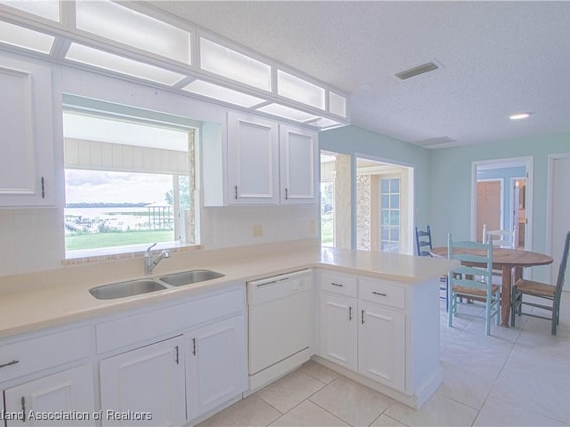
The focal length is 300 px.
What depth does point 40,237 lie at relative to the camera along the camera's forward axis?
5.76ft

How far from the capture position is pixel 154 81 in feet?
6.48

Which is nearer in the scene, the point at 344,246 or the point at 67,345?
the point at 67,345

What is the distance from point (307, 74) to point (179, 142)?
89.5 inches

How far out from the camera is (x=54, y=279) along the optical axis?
5.89 feet

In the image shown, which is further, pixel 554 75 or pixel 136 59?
pixel 554 75

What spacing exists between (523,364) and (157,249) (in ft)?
9.99

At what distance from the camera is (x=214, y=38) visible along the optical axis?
1.86 metres

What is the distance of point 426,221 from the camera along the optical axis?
5.63m

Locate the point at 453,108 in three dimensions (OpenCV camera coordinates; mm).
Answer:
(1833, -1143, 3244)

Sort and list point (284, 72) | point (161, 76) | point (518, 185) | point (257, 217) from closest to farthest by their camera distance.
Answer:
point (161, 76) → point (284, 72) → point (257, 217) → point (518, 185)

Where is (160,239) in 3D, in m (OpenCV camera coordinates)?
(-1.43, 0.29, 3.48)

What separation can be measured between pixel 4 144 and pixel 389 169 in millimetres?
5335

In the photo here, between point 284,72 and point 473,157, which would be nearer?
point 284,72

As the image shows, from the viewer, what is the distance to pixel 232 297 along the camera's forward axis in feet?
6.34

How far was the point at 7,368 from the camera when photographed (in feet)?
3.98

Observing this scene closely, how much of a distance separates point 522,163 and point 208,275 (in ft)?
17.4

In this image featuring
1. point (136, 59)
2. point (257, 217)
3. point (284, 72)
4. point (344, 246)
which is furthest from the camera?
point (344, 246)

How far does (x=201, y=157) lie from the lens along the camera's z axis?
2.48 metres

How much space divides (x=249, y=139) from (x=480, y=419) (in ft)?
8.10

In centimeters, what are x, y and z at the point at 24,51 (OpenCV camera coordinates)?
(-130, -81, 152)

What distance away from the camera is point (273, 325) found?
2.17 m

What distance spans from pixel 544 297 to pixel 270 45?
3.51m
